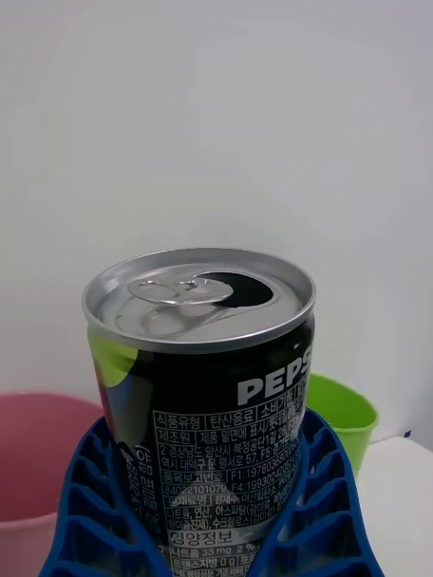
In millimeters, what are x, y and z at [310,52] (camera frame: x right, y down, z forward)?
(113, -285, 449)

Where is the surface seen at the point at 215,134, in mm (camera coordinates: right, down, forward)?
(-2, -171, 414)

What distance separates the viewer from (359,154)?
21.48 inches

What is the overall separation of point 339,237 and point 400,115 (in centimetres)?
20.7

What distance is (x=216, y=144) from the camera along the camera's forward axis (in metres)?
0.419

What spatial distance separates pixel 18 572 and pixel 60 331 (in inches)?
8.01

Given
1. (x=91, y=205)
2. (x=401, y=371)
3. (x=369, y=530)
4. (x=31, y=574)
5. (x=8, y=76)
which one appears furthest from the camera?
(x=401, y=371)

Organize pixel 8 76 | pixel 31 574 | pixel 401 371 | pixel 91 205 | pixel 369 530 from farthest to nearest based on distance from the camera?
pixel 401 371, pixel 369 530, pixel 91 205, pixel 8 76, pixel 31 574

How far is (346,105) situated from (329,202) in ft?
0.423

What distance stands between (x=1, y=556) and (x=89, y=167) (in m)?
0.307

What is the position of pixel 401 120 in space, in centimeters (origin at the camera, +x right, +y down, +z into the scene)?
(28.1, -25.7, 56.7)

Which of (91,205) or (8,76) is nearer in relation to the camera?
(8,76)

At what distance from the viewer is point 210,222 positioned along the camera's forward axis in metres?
0.439

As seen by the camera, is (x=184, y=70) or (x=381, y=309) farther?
(x=381, y=309)

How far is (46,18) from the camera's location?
0.304 m

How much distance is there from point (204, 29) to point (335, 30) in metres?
0.189

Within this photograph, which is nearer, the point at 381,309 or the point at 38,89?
the point at 38,89

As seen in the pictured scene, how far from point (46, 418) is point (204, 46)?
408 millimetres

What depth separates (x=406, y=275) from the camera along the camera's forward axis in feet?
2.295

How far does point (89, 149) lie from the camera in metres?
0.349

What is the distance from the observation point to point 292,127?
1.545 ft

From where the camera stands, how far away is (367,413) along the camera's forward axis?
493 millimetres

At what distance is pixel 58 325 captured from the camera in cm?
37.6
